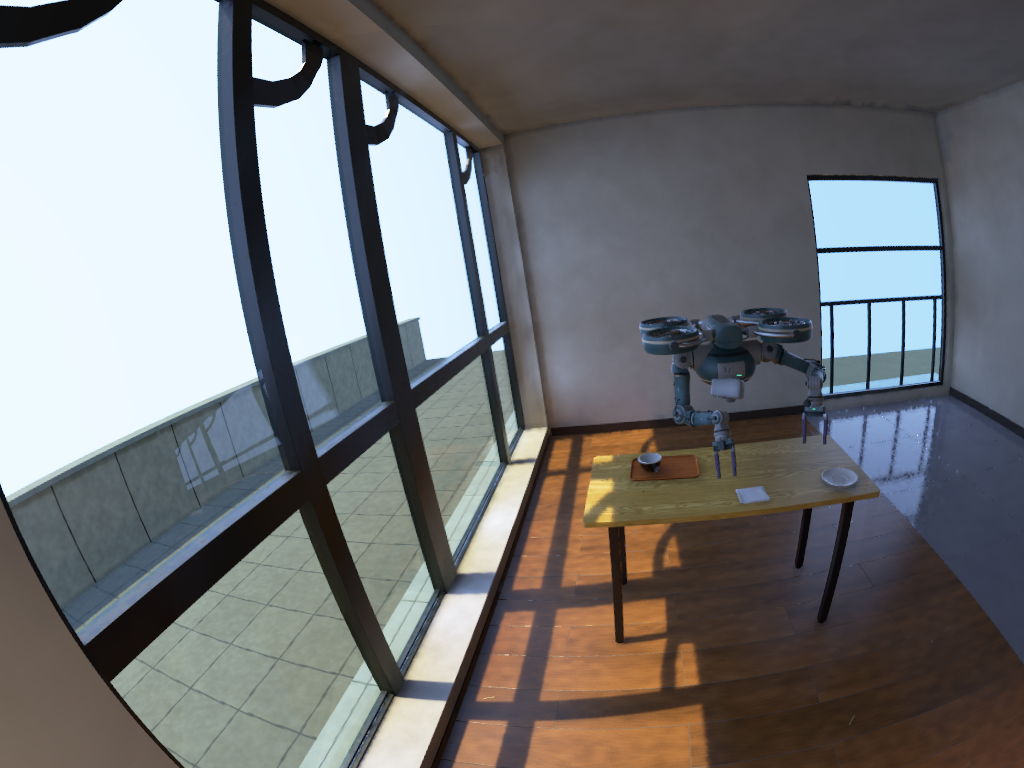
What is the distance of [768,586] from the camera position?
6.479ft

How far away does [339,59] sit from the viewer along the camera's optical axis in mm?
1595

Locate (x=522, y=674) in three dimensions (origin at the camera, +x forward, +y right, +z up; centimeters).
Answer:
(179.3, 4.7, -130.9)

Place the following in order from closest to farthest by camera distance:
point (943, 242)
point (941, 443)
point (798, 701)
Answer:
point (798, 701) → point (941, 443) → point (943, 242)

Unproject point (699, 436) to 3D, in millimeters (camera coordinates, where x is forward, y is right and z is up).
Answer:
(3962, 1716, -480)

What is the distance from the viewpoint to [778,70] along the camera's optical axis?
243.7 centimetres

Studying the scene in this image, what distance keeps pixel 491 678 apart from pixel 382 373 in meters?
1.466

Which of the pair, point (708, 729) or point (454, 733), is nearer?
point (708, 729)

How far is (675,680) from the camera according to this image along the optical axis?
1586mm

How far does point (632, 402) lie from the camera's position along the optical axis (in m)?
4.342

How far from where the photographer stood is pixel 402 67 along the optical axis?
195.9cm

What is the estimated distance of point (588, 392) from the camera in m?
4.419

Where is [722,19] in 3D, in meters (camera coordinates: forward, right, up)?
(1.791, 1.160, 2.009)

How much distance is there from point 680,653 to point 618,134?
3976 mm

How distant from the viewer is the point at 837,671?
1.327 metres

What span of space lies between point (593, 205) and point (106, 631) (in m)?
4.249

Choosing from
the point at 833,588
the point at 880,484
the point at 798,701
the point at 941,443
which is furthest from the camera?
the point at 941,443

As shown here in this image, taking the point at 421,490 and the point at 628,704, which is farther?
the point at 421,490

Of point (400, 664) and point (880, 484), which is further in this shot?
point (880, 484)

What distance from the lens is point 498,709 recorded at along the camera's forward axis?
5.277 feet

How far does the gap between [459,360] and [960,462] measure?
391.2 centimetres

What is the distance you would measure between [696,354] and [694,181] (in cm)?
259.1

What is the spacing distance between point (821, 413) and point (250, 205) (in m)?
2.110
